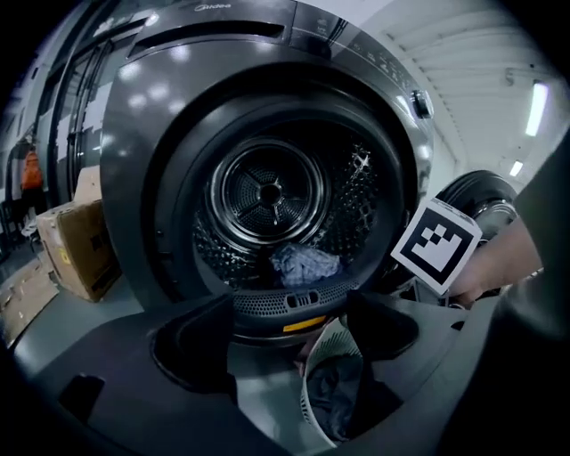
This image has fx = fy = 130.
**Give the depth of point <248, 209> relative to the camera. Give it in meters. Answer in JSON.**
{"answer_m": 0.598}

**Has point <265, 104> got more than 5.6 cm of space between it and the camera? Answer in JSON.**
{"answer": true}

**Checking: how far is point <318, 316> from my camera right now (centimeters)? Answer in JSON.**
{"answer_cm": 26.5}

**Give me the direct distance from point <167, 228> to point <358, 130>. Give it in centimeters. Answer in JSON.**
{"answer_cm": 26.1}

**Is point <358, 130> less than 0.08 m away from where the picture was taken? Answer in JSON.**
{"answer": false}

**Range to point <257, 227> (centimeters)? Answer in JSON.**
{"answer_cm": 64.2}

